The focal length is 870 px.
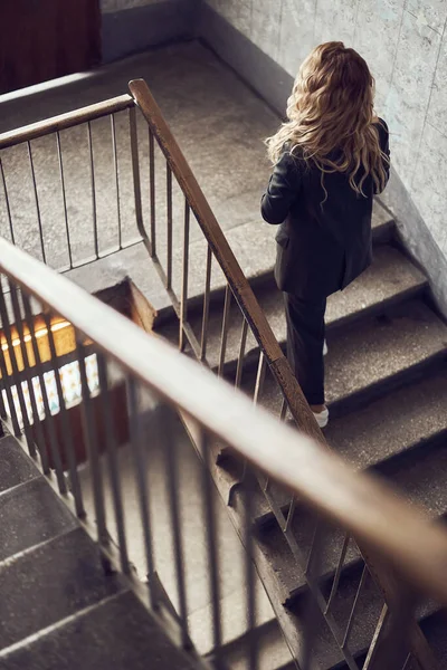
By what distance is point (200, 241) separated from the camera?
4797 mm

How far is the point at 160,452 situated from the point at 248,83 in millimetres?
4604

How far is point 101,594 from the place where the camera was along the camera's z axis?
7.71ft

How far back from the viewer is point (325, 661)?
4.01 m

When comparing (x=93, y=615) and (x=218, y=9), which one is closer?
(x=93, y=615)

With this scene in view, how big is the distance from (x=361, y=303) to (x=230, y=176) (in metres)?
1.15

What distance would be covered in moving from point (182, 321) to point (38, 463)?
1.17 metres

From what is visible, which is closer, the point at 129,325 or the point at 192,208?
the point at 129,325

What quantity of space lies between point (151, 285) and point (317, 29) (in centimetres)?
185

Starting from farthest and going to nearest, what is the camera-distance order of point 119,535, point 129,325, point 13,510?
point 13,510, point 119,535, point 129,325

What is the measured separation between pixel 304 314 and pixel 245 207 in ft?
4.61

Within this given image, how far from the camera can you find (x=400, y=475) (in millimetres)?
4625

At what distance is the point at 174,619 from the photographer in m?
2.21

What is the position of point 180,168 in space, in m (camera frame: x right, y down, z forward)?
(-0.17, -0.66, 3.44)

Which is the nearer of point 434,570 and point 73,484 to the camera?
point 434,570

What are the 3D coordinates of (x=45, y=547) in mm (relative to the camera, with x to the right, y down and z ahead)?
(-504, 602, 2475)

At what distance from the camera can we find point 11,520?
269 cm

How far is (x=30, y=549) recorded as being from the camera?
2.46m

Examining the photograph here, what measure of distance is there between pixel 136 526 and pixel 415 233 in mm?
2926

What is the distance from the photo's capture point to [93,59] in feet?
19.6

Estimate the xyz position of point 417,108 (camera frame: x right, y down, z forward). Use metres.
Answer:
(1.00, -1.17, 4.51)

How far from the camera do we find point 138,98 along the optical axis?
347 cm

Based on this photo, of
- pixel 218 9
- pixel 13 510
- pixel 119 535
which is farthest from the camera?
pixel 218 9
